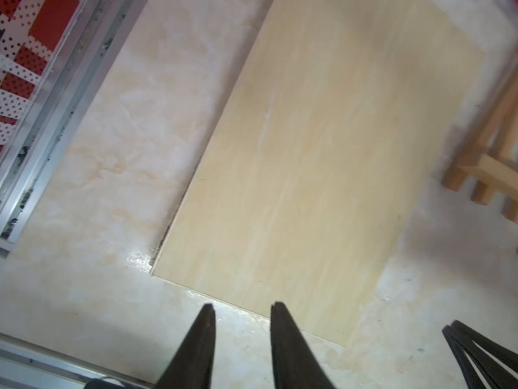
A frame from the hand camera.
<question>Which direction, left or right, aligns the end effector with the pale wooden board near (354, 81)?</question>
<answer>Right, no doubt.</answer>
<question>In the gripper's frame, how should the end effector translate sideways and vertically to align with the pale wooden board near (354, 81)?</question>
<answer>The sideways and vertical offset from the gripper's axis to the pale wooden board near (354, 81) is 14.5 cm to the right and 8.0 cm up.</answer>
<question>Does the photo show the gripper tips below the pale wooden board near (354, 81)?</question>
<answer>Yes.</answer>
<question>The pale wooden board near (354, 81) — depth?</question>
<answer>The camera is 28.2 cm from the pale wooden board near (354, 81).</answer>
